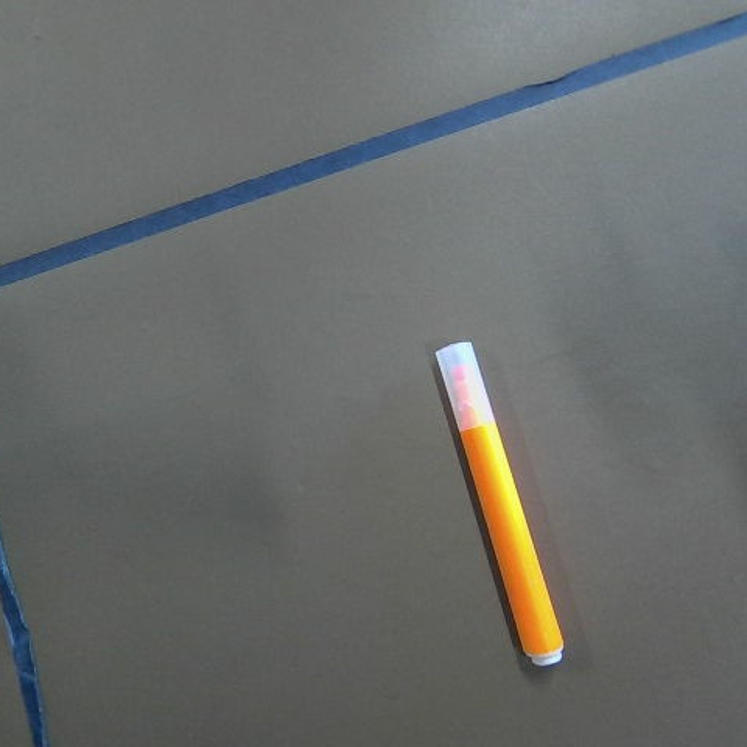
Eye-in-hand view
the yellow pen measured width	0.6 in
the yellow pen maximum length	5.3 in
